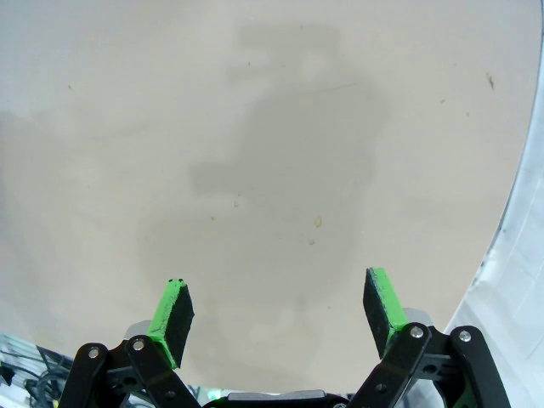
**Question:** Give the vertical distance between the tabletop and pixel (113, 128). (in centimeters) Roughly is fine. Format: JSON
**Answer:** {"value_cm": 0}

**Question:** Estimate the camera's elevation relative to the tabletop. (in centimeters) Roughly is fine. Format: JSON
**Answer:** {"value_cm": 26}

